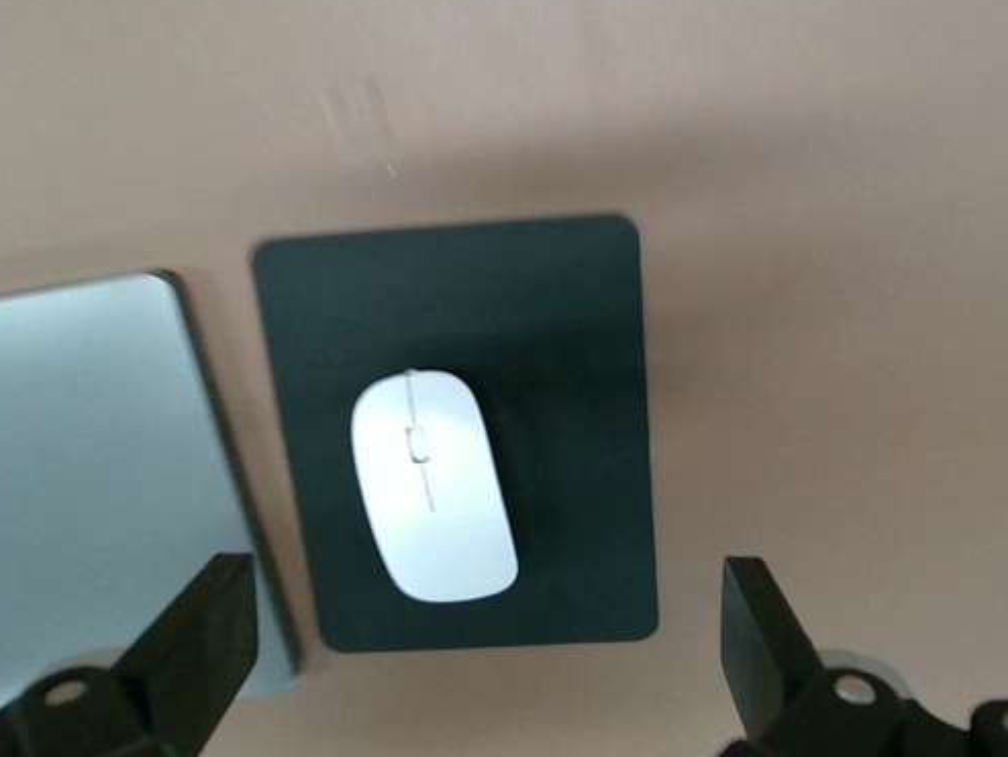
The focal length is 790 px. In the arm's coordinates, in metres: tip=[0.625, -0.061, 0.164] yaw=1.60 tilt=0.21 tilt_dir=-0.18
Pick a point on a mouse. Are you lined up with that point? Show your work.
Mouse: pixel (423, 460)
Spot straight below the gripper: (533, 305)
Gap right in the image ≈ -0.047 m
Gap up in the image ≈ -0.062 m
Image right, in the arm's axes = (cos(yaw), sin(yaw)) = (cos(1.60), sin(1.60)) = (-0.029, 1.000)
Image up, in the arm's axes = (-sin(yaw), cos(yaw)) = (-1.000, -0.029)
Move = gap right × image right + gap up × image up = -0.047 × (-0.029, 1.000) + (-0.062) × (-1.000, -0.029) = (0.063, -0.045) m
New position = tip + move = (0.625, -0.061) + (0.063, -0.045) = (0.688, -0.106) m
Distance to move = √(0.063² + (-0.045)²) = 0.077 m
Lined up (within 0.02 m)? 0.077 ≥ 0.02, so no
